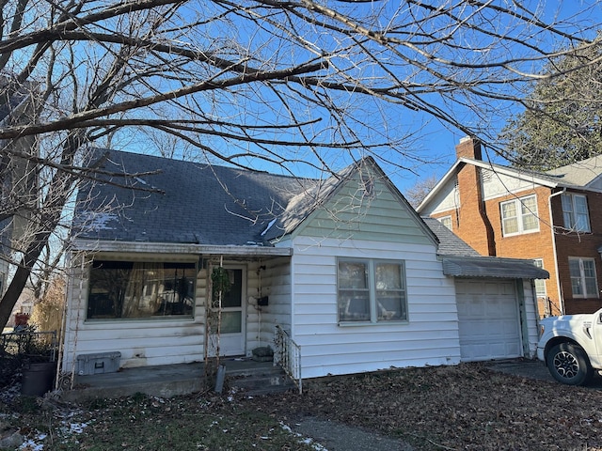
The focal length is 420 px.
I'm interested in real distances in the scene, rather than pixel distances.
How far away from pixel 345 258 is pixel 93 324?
5254 mm

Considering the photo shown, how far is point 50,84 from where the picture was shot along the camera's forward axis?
7.68 meters

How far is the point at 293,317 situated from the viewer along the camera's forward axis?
8.41m

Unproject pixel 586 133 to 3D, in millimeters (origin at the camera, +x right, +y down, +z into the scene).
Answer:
(3096, -995, 4527)

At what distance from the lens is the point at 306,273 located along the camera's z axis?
8711 millimetres

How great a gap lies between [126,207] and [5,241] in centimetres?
546

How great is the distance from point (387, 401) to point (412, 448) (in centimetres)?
228

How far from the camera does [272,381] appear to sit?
25.8ft

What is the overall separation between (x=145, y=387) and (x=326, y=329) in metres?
3.65

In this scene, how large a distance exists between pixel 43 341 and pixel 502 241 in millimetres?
18025

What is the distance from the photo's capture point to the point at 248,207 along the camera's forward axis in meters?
11.0

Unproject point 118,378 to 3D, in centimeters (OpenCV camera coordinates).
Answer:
(-319, 268, 731)

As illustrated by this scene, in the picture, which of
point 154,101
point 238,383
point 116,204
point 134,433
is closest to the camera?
point 154,101

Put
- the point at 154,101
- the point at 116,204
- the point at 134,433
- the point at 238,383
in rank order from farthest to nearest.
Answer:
1. the point at 116,204
2. the point at 238,383
3. the point at 134,433
4. the point at 154,101

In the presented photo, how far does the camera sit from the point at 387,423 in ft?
19.8

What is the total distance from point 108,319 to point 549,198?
16.4 m

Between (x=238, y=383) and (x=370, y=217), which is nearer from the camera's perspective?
(x=238, y=383)

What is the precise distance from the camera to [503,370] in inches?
396

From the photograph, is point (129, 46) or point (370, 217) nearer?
point (129, 46)

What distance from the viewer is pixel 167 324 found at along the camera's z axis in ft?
28.5

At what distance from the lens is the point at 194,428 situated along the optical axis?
551 centimetres

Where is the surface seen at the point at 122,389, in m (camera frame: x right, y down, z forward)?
(-2.88, 2.65, 6.73)

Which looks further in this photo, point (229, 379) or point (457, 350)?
point (457, 350)
